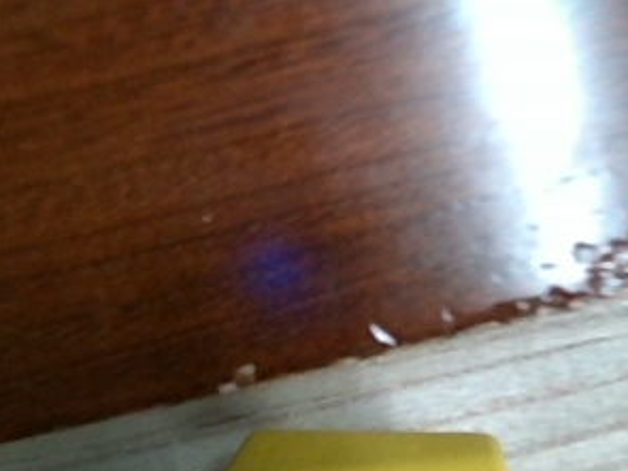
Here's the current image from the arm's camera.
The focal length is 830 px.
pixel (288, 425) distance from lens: 213 mm
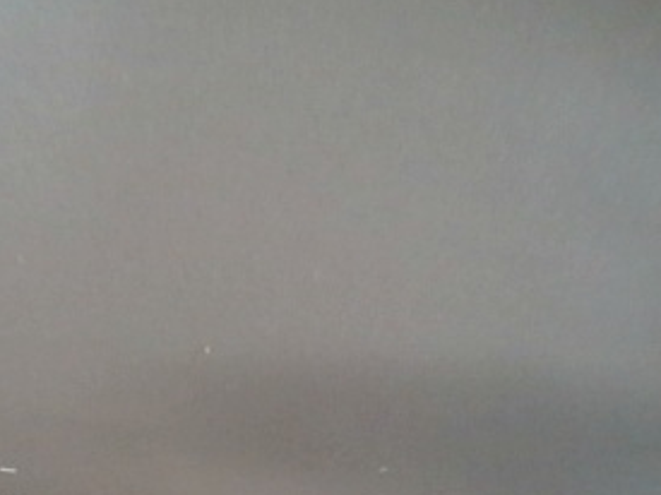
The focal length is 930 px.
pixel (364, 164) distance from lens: 278 mm
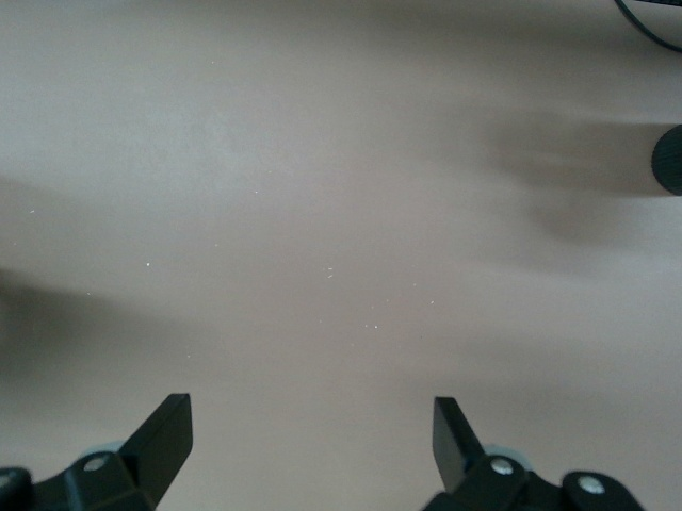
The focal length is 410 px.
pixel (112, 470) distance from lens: 105 mm
